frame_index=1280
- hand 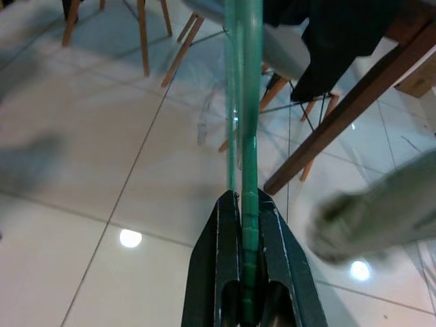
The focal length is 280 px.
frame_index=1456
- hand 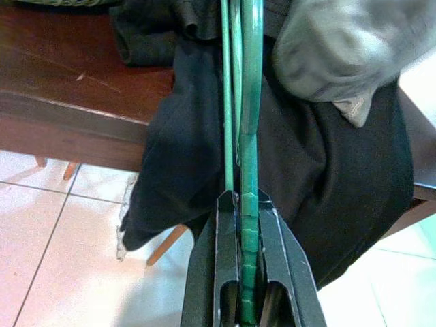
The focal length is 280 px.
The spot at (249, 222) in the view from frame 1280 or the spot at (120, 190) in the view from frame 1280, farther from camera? spot at (120, 190) in the view from frame 1280
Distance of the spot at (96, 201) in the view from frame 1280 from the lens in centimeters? 88.8
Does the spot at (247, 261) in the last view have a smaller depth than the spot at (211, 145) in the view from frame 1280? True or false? True
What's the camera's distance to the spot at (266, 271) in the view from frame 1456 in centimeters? 6.8
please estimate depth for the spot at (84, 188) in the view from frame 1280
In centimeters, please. 90.9
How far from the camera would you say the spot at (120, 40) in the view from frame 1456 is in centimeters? 17.2
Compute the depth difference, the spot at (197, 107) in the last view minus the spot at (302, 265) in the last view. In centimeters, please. 8.2
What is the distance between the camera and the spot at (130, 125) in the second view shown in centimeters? 15.2
